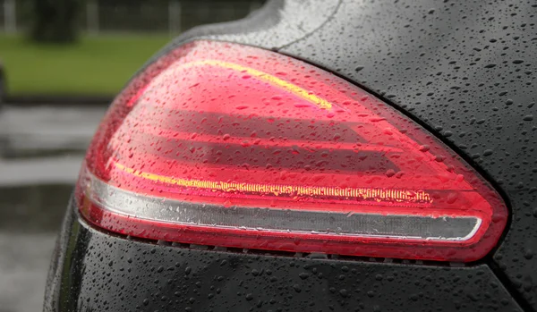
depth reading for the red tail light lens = 116cm
